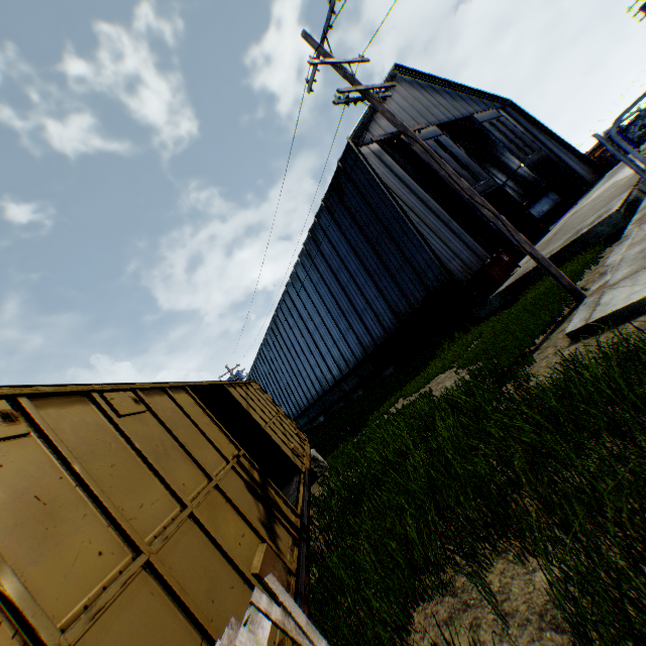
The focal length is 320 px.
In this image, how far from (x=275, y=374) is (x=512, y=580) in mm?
37135

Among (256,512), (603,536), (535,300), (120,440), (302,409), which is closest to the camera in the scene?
(603,536)

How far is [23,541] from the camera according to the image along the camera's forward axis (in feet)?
6.00

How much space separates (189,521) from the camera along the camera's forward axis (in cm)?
314

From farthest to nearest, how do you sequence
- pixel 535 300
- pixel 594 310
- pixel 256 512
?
pixel 535 300 > pixel 594 310 > pixel 256 512

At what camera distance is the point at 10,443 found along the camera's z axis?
2230mm

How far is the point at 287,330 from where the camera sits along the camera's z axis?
31906 millimetres

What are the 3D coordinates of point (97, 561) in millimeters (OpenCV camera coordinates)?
(-1457, 1542, 2086)

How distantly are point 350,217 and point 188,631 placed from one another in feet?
62.8

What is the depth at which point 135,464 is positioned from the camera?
3.14 metres

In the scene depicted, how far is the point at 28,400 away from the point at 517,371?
6263mm

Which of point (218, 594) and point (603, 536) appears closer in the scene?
point (603, 536)

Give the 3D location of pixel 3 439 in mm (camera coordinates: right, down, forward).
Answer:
(-2162, 789, 2186)

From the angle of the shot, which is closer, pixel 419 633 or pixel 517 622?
pixel 517 622

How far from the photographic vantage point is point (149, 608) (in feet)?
7.00

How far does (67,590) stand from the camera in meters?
1.82

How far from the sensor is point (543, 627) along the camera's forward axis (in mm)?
2125

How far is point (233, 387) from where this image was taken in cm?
926

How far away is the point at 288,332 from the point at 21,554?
30.1 m

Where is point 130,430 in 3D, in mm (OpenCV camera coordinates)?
(-2093, 1170, 3516)

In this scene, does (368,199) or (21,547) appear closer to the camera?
(21,547)

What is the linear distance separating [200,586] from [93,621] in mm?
987

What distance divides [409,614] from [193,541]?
2069 mm
